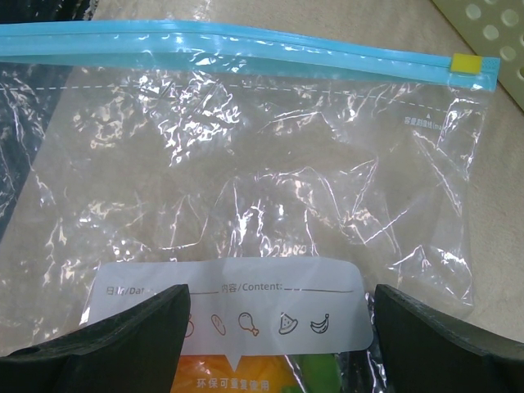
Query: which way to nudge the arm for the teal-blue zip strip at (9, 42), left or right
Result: left
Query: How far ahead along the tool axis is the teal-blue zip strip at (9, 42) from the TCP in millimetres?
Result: 76
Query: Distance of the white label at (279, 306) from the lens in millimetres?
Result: 142
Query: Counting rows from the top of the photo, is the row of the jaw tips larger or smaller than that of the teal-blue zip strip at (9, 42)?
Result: larger
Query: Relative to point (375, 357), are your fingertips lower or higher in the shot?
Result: higher
